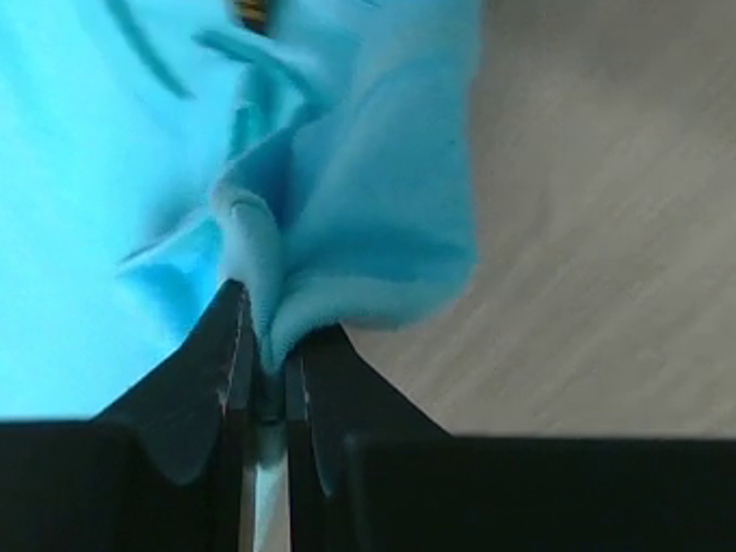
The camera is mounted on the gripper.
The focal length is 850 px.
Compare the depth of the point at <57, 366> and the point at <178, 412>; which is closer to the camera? the point at <178, 412>
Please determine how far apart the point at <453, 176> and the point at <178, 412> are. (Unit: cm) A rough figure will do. 8 cm
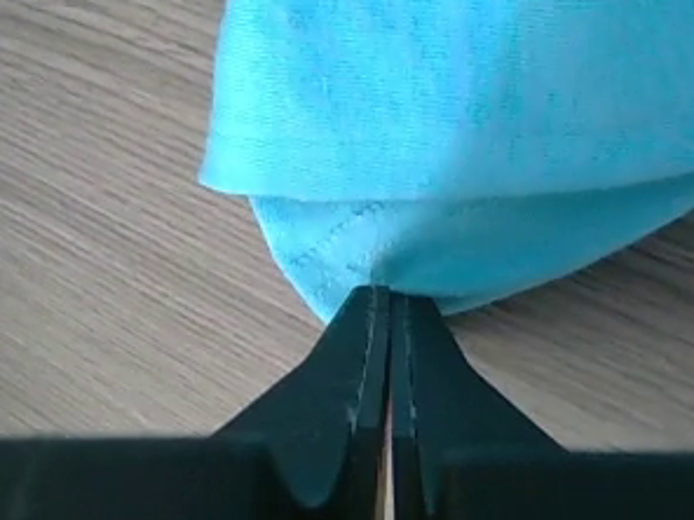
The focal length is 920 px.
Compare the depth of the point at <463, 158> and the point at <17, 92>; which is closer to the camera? the point at <463, 158>
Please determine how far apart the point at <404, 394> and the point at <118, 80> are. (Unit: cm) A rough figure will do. 9 cm
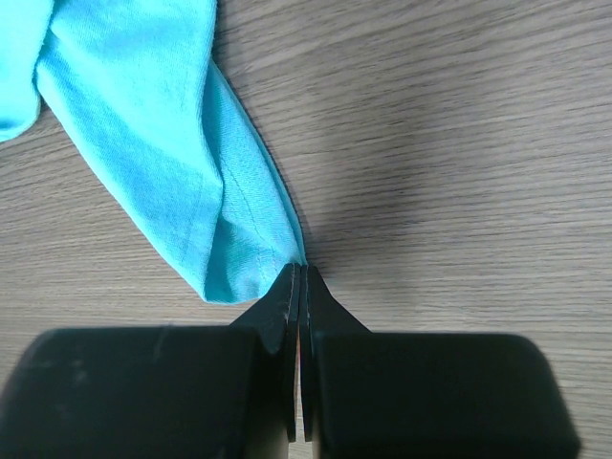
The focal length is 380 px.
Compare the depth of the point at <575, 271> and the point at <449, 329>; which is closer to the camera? the point at <575, 271>
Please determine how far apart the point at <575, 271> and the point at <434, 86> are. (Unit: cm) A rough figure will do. 7 cm
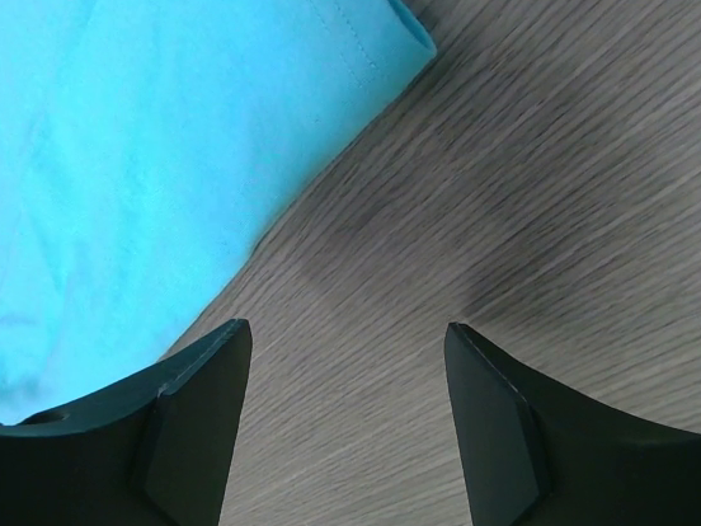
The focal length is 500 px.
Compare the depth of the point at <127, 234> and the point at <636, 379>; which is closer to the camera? the point at <636, 379>
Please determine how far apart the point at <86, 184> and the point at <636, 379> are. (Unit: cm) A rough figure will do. 22 cm
